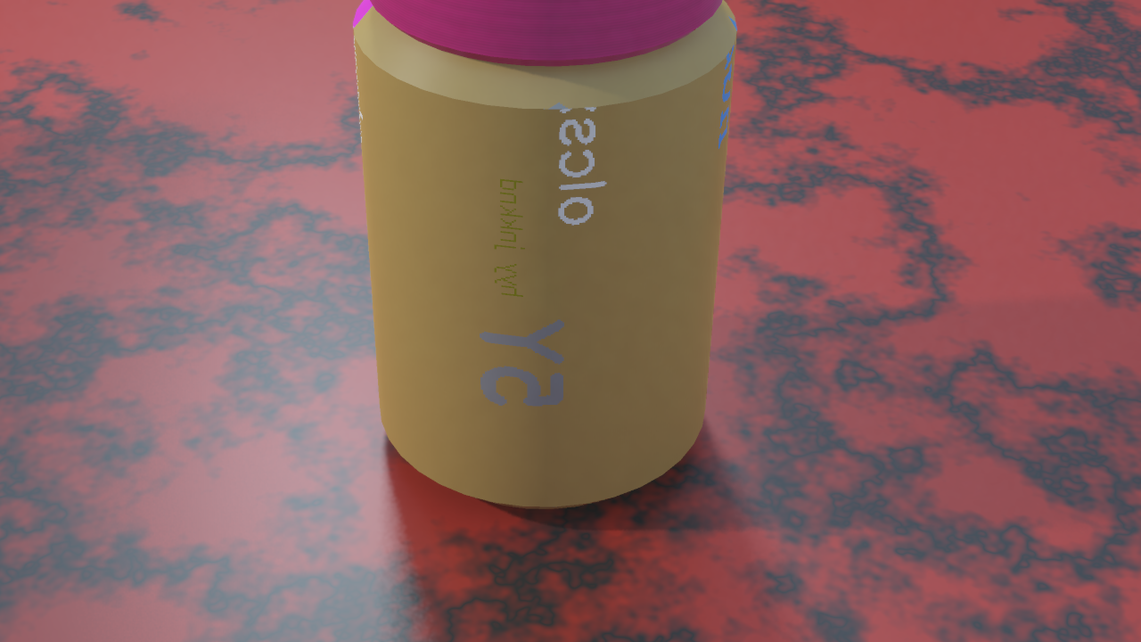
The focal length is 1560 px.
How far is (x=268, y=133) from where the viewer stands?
1.363ft

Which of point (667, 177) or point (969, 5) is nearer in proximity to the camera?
point (667, 177)

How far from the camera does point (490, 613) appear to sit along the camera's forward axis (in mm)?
274

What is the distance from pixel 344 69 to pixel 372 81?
196mm

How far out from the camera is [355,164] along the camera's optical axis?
1.321 ft

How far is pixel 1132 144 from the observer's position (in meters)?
0.42

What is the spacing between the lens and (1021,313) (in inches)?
13.88

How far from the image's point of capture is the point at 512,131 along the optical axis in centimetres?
24.3

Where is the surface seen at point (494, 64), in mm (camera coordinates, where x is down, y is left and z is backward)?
(-40, 12, -243)

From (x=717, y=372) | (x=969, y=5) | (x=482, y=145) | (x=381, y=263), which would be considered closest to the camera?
(x=482, y=145)

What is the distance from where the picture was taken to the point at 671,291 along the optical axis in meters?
0.27

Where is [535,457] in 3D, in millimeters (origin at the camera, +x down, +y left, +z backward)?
(25, 6, -282)

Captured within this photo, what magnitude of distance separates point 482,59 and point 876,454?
0.400 ft

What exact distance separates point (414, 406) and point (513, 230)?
1.92 inches

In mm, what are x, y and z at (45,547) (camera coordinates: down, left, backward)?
(41, 96, -286)

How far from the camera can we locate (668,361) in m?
0.28

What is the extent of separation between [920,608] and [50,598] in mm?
154

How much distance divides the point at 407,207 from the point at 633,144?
41mm

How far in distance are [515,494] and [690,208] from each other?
0.06 meters

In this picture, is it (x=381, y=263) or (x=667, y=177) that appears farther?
(x=381, y=263)

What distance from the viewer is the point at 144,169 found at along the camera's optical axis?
15.70 inches

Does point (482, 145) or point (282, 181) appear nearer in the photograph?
point (482, 145)

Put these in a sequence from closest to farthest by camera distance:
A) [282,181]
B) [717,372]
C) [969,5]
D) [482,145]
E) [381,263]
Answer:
[482,145]
[381,263]
[717,372]
[282,181]
[969,5]
